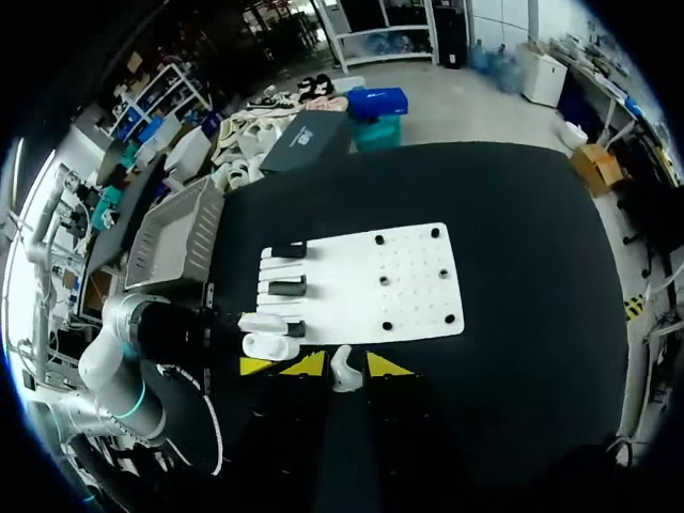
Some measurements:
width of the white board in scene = 15.6 centimeters
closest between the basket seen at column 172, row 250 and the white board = the white board
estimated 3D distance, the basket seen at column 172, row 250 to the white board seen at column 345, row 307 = 51.5 centimeters
